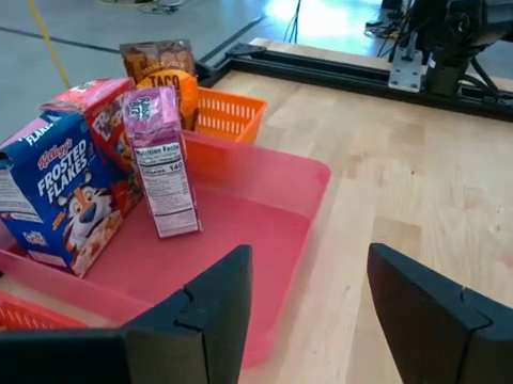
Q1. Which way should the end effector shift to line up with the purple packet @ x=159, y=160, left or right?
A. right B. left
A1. B

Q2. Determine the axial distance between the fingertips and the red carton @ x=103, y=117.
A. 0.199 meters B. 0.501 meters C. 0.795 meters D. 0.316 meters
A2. A

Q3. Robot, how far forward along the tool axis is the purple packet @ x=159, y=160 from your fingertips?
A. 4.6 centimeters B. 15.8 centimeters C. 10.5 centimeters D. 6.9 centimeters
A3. B

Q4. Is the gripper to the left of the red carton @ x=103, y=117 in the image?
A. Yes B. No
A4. B

